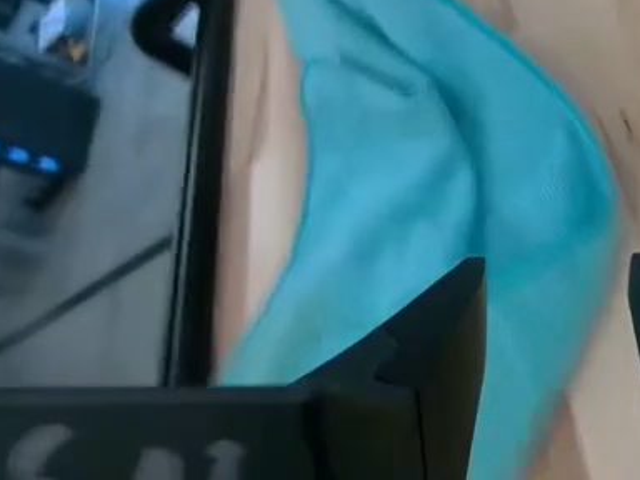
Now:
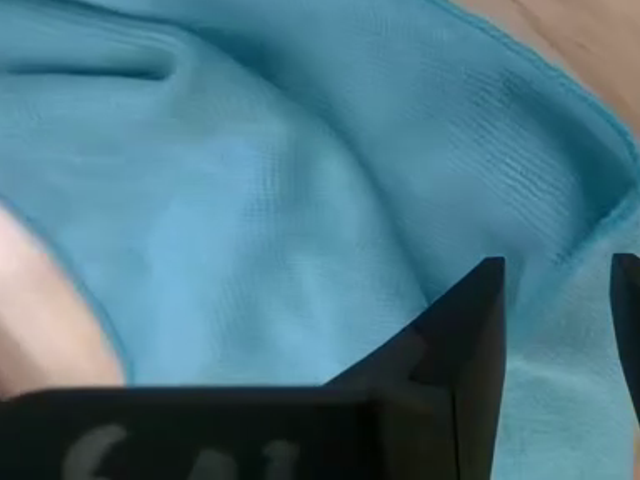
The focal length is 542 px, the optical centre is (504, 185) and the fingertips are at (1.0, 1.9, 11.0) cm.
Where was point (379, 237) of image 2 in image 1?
[464, 227]
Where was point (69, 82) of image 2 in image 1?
[372, 84]
